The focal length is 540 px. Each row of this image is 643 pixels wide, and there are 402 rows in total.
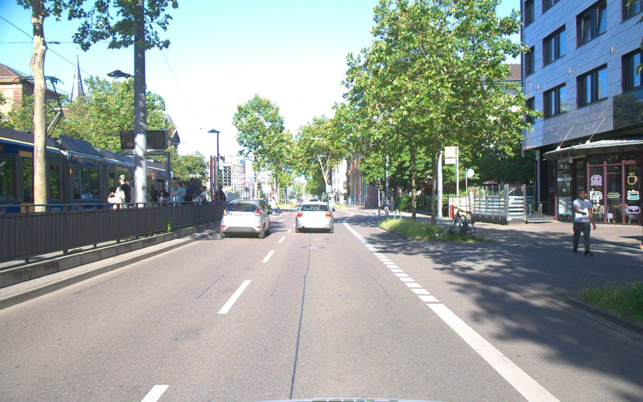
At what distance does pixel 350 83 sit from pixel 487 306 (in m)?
23.7

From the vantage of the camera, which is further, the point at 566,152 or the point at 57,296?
the point at 566,152

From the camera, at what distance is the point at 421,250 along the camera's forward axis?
57.4 feet

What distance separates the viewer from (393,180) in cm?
7260

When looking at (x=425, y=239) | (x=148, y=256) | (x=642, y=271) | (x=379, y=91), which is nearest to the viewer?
(x=642, y=271)

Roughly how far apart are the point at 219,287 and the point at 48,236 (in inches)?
128

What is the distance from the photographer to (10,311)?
7.35m

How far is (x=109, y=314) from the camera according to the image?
7287 millimetres

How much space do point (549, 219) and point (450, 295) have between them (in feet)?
71.3

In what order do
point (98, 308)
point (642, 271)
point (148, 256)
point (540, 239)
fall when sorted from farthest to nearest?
point (540, 239) > point (148, 256) > point (642, 271) > point (98, 308)

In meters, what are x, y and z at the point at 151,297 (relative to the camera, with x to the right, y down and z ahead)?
(-2.82, 1.53, 8.70)

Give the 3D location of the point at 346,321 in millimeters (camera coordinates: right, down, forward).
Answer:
(252, 1530, 7020)

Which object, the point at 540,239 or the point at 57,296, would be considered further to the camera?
the point at 540,239

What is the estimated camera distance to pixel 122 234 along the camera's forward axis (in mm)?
13552

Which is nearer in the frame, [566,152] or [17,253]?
[17,253]

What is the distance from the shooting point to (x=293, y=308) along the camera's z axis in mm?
7890

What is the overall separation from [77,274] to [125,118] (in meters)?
42.1

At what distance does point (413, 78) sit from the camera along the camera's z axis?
25.5 m

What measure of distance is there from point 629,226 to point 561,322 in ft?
61.7

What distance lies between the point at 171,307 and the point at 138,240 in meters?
7.57

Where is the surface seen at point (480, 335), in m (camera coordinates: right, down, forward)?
(1.80, 1.54, 6.33)

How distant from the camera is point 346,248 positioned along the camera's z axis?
1762 cm

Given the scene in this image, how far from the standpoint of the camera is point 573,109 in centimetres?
2858
